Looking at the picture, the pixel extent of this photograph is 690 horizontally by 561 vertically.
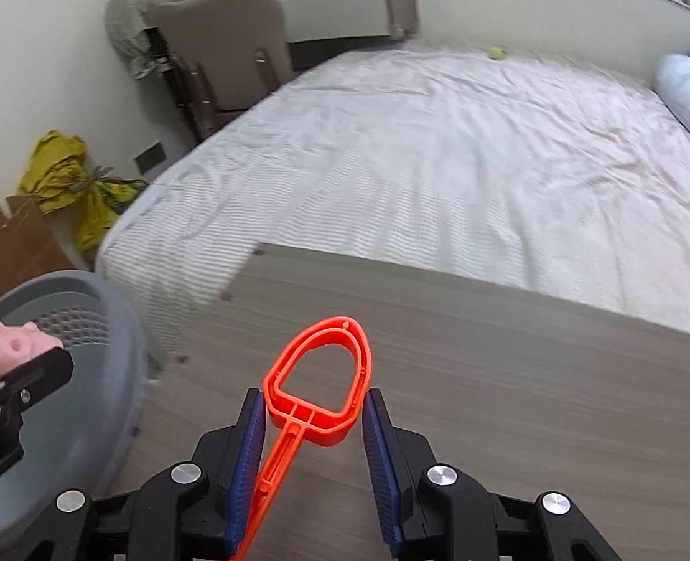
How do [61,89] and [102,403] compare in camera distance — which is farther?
[61,89]

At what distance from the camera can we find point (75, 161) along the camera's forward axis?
3.365ft

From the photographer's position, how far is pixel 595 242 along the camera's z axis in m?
0.40

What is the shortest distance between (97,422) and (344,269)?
0.19 metres

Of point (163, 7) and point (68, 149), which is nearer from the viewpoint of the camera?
point (163, 7)

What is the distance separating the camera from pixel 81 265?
1.18 meters

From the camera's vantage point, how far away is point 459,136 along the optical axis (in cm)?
62.1

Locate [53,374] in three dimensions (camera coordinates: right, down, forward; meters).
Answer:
(-0.132, 0.040, 0.133)

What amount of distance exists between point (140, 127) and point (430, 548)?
1.73 metres

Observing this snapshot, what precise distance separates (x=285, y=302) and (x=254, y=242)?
225 mm

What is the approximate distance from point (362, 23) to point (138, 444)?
1.33 meters

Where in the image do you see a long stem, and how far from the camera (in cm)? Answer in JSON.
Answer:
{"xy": [282, 457], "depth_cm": 10.8}

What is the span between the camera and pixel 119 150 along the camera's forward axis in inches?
51.43

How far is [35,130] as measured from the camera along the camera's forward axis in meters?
0.93

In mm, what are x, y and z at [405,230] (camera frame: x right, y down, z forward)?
(71, -58, 442)

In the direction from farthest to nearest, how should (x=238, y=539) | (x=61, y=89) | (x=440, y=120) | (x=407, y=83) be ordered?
(x=61, y=89) → (x=407, y=83) → (x=440, y=120) → (x=238, y=539)

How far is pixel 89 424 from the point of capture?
172mm

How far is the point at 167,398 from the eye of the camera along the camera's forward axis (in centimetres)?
21.3

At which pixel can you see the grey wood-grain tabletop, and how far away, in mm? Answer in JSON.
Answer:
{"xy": [560, 419], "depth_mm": 173}
